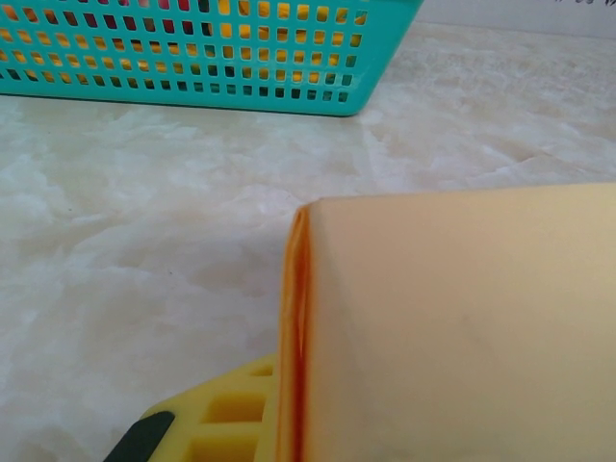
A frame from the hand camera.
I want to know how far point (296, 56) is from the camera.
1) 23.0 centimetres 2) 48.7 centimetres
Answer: 1
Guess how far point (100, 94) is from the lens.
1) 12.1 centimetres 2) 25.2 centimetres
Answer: 2
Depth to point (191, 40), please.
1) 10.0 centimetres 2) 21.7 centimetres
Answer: 2
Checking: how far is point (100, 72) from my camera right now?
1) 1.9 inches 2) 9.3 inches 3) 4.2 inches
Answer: 2
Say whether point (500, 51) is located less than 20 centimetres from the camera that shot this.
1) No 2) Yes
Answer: 1
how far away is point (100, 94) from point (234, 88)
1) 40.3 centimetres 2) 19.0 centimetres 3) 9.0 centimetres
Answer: 3
